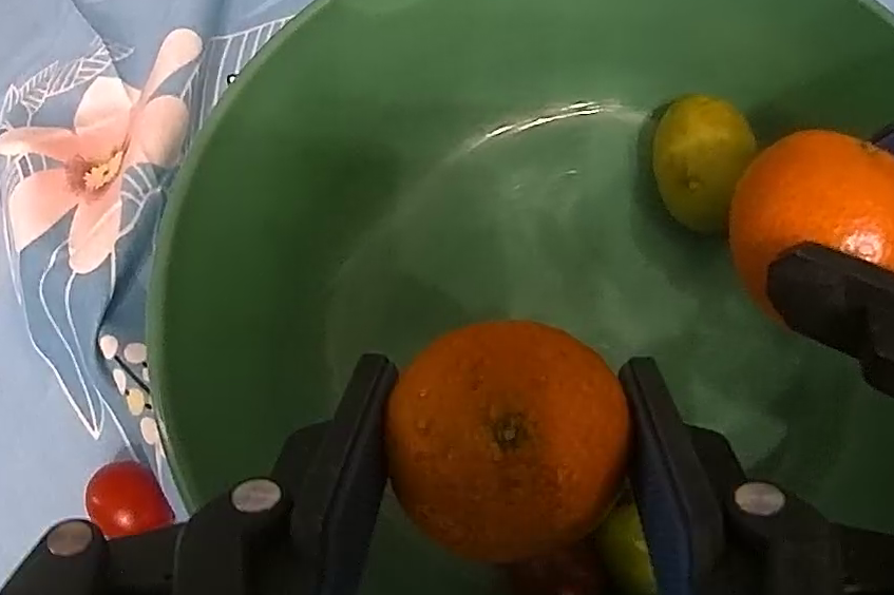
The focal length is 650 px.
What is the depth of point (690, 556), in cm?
7.0
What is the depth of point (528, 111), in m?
0.21
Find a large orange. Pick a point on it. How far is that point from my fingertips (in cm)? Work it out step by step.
Where the fingertips would meet: pixel (514, 379), depth ≈ 13.1 cm
Large orange: pixel (510, 419), depth ≈ 9.1 cm
Ahead = object depth − fingertip depth = 9.1 − 13.1 = -4.0 cm
Right of the fingertips ≈ 0.0 cm
Down from the fingertips ≈ -0.4 cm
Straight-line distance = √(ahead² + right² + down²) = √((-4.0)² + 0.0² + (-0.4)²) = 4.0 cm
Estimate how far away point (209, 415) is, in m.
0.12
